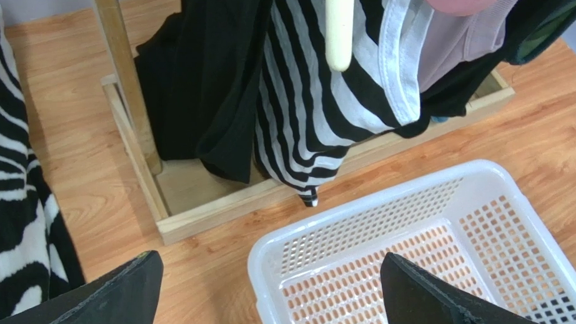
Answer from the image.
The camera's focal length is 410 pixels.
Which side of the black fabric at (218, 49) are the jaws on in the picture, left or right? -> Right
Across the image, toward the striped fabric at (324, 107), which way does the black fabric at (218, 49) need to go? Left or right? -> Right
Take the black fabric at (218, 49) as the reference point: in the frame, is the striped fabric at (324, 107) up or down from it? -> Down
